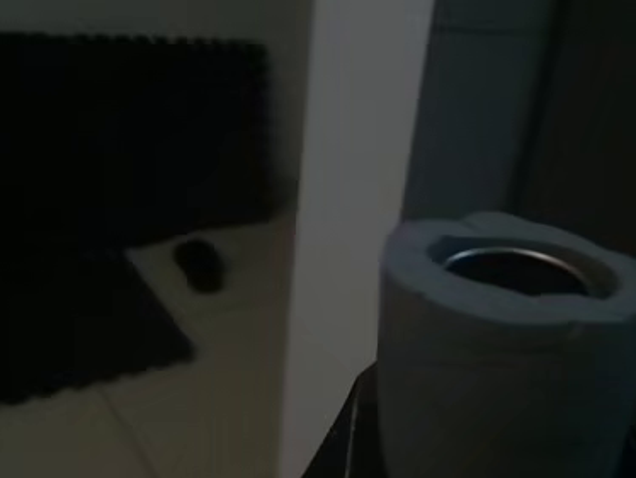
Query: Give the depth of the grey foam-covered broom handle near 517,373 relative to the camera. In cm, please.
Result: 6 centimeters.
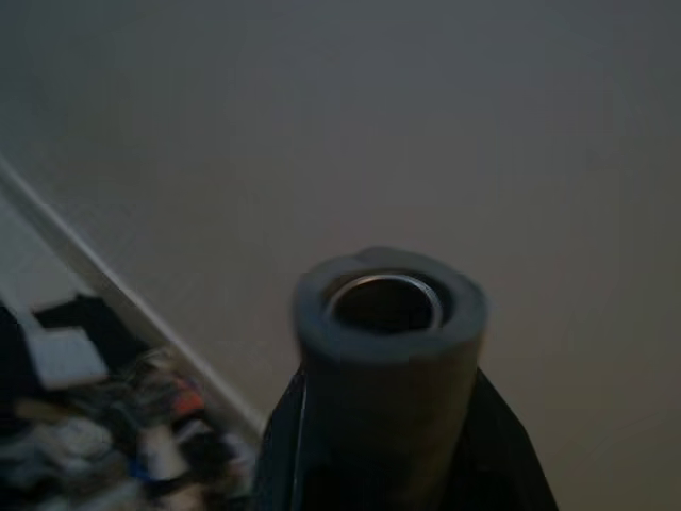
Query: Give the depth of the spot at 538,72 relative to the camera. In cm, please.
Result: 40 centimeters.
